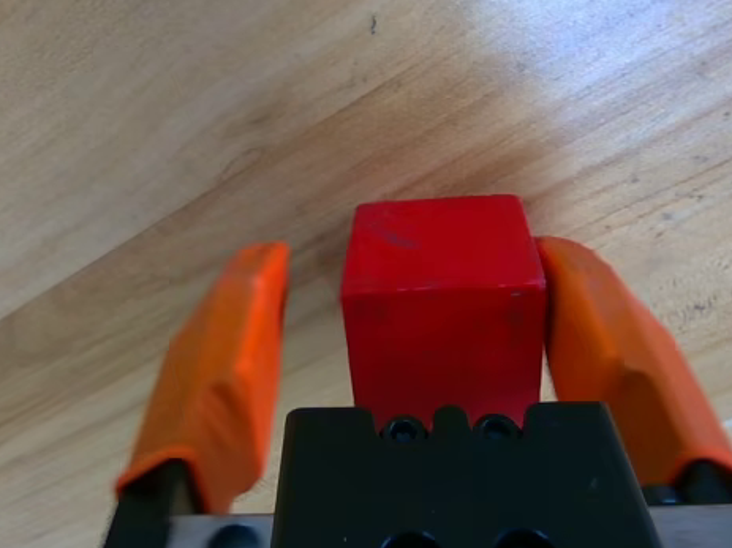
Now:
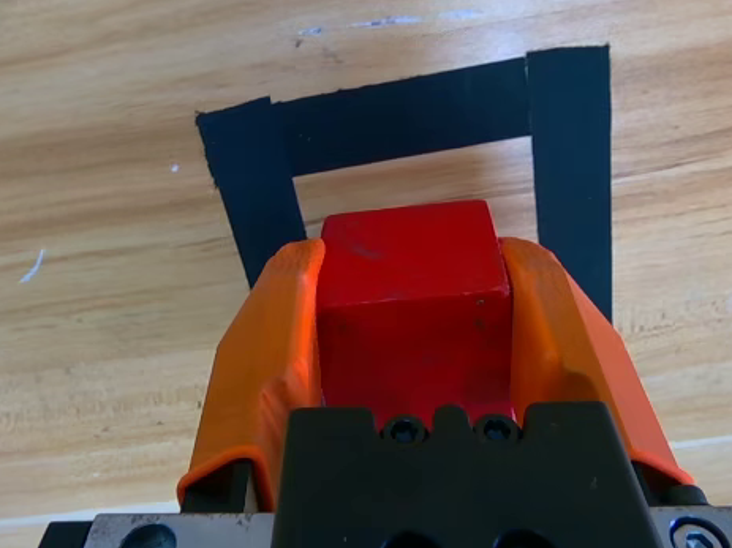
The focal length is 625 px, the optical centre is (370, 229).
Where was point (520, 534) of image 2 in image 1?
on the gripper
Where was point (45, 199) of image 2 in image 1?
out of view
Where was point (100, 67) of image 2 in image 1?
out of view
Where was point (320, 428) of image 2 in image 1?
on the gripper
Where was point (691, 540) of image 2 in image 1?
on the gripper
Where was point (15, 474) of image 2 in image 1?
out of view
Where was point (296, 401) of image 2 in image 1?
on the gripper
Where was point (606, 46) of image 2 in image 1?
out of view
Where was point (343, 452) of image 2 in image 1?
on the gripper
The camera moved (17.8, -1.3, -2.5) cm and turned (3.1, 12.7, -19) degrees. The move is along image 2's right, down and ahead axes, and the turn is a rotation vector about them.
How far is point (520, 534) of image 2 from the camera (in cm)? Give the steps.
Same point in image 1: it moves with the camera, so can't triangulate
Estimated depth: about 6.5 cm
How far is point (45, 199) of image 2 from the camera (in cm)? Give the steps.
Same point in image 1: out of view, so can't triangulate
Estimated depth: about 16.7 cm
